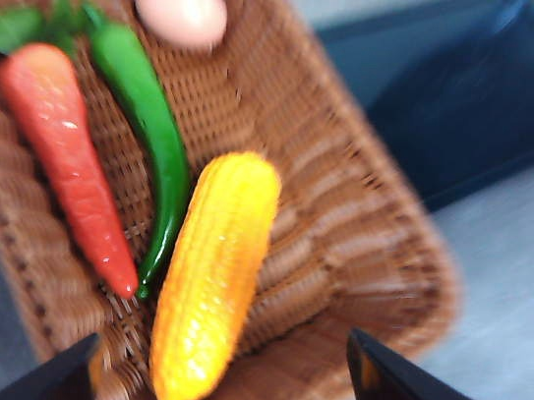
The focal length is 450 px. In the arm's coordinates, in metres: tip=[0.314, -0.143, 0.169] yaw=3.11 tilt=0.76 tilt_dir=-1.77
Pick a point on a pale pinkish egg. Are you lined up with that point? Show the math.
Pale pinkish egg: pixel (182, 19)
Where the gripper would land, going straight down: (199, 373)
Error right in the image ≈ -0.015 m
Error up in the image ≈ 0.215 m
Image right, in the arm's axes = (cos(yaw), sin(yaw)) = (cos(3.11), sin(3.11)) = (-1.000, 0.032)
Image up, in the arm's axes = (-sin(yaw), cos(yaw)) = (-0.032, -1.000)
Move = error right × image right + error up × image up = -0.015 × (-1.000, 0.032) + 0.215 × (-0.032, -1.000) = (0.008, -0.215) m
Goal = tip + move = (0.314, -0.143) + (0.008, -0.215) = (0.322, -0.358) m
Length of the move = √(0.008² + (-0.215)²) = 0.215 m
Lined up (within 0.02 m)? 0.215 ≥ 0.02, so no
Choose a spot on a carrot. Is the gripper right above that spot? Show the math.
Carrot: pixel (67, 168)
Where the gripper would land, going straight down: (199, 373)
Error right in the image ≈ -0.071 m
Error up in the image ≈ 0.102 m
Image right, in the arm's axes = (cos(yaw), sin(yaw)) = (cos(3.11), sin(3.11)) = (-1.000, 0.032)
Image up, in the arm's axes = (-sin(yaw), cos(yaw)) = (-0.032, -1.000)
Move = error right × image right + error up × image up = -0.071 × (-1.000, 0.032) + 0.102 × (-0.032, -1.000) = (0.068, -0.104) m
Goal = tip + move = (0.314, -0.143) + (0.068, -0.104) = (0.382, -0.247) m
Length of the move = √(0.068² + (-0.104)²) = 0.124 m
Lined up (within 0.02 m)? 0.124 ≥ 0.02, so no
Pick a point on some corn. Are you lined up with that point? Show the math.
Corn: pixel (211, 274)
Where the gripper would land, going straight down: (199, 373)
Error right in the image ≈ 0.005 m
Error up in the image ≈ 0.046 m
Image right, in the arm's axes = (cos(yaw), sin(yaw)) = (cos(3.11), sin(3.11)) = (-1.000, 0.032)
Image up, in the arm's axes = (-sin(yaw), cos(yaw)) = (-0.032, -1.000)
Move = error right × image right + error up × image up = 0.005 × (-1.000, 0.032) + 0.046 × (-0.032, -1.000) = (-0.006, -0.046) m
Goal = tip + move = (0.314, -0.143) + (-0.006, -0.046) = (0.308, -0.189) m
Length of the move = √((-0.006)² + (-0.046)²) = 0.046 m
Lined up (within 0.02 m)? 0.046 ≥ 0.02, so no
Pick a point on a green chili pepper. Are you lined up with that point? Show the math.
Green chili pepper: pixel (146, 128)
Where the gripper would land, going straight down: (199, 373)
Error right in the image ≈ -0.033 m
Error up in the image ≈ 0.133 m
Image right, in the arm's axes = (cos(yaw), sin(yaw)) = (cos(3.11), sin(3.11)) = (-1.000, 0.032)
Image up, in the arm's axes = (-sin(yaw), cos(yaw)) = (-0.032, -1.000)
Move = error right × image right + error up × image up = -0.033 × (-1.000, 0.032) + 0.133 × (-0.032, -1.000) = (0.029, -0.134) m
Goal = tip + move = (0.314, -0.143) + (0.029, -0.134) = (0.343, -0.277) m
Length of the move = √(0.029² + (-0.134)²) = 0.137 m
Lined up (within 0.02 m)? 0.137 ≥ 0.02, so no
